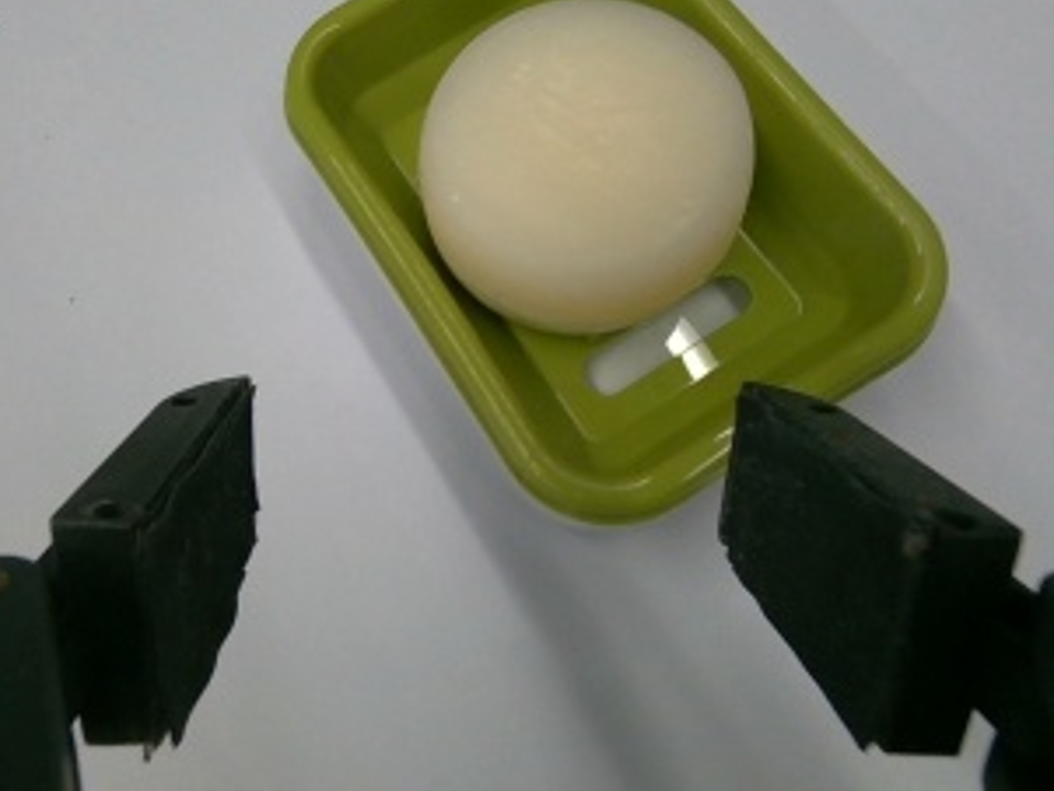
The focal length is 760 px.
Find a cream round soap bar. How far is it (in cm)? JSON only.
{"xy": [583, 166], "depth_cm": 14.4}
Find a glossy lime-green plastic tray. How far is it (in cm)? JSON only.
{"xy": [835, 260], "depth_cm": 16.5}
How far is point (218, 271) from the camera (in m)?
0.196
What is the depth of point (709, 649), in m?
0.158
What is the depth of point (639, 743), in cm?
15.5
